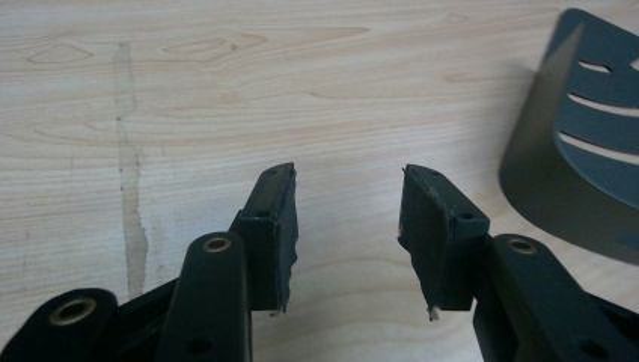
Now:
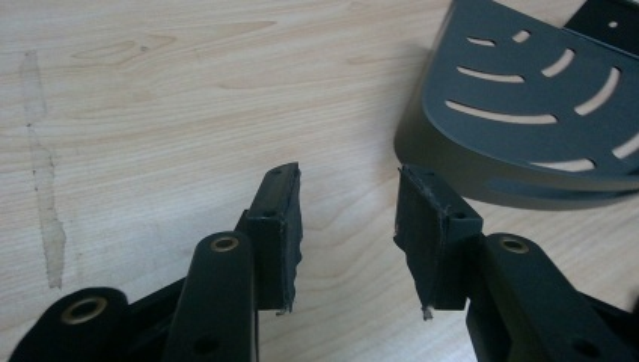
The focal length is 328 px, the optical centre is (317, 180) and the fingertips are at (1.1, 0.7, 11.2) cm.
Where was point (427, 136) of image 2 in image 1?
[555, 175]
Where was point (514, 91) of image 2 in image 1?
[635, 127]
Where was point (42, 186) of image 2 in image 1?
[128, 186]
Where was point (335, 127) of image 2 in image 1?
[433, 151]
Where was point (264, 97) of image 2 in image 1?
[357, 110]
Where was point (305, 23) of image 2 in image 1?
[400, 32]
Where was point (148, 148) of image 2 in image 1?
[235, 155]
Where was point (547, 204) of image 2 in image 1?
out of view
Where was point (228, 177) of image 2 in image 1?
[319, 196]
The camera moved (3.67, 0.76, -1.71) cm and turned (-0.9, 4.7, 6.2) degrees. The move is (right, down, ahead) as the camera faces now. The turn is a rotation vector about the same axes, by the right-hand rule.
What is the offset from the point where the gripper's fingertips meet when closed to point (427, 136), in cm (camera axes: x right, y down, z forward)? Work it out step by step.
In image 1: (555, 175)
Lens distortion: small
Without the rotation = (555, 175) rotated by (0.9, -4.7, -6.2) degrees = (514, 147)
Shift in x = 514 − 427 = 87 px
Pixels from centre = 514 − 317 = 197 px
Depth = (focal length × move right − pixels from centre × move ahead) / shift = (328 × 3.67 − 197 × (-1.71)) / 87 = (1203.76 − (-336.87)) / 87 = 1540.63 / 87 = 17.7 cm
Right of the camera = (x − centre x) × depth / focal length = (427 − 317) × 17.7 / 328 = 5.9 cm
Down from the camera = (y − centre y) × depth / focal length = (136 − 180) × 17.7 / 328 = -2.4 cm
From the fingertips = (right, down, depth) − fingertips = (5.9, -2.4, 17.7) − (1.1, 0.7, 11.2) = (4.8, -3.1, 6.5) cm
Between the fingers? no
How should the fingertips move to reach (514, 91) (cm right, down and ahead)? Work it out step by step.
In image 1: (635, 127)
Lens distortion: small
Without the rotation = (635, 127) rotated by (0.9, -4.7, -6.2) degrees = (580, 95)
Shift in x = 580 − 514 = 66 px
Pixels from centre = 580 − 317 = 263 px
Depth = (focal length × move right − pixels from centre × move ahead) / shift = (328 × 3.67 − 263 × (-1.71)) / 66 = (1203.76 − (-449.73)) / 66 = 1653.49 / 66 = 25.1 cm
Right of the camera ≈ 15.3 cm
Down from the camera ≈ -6.9 cm
From the fingertips = (right, down, depth) − fingertips = (15.3, -6.9, 25.1) − (1.1, 0.7, 11.2) = (14.2, -7.6, 13.9) cm
Between the fingers? no
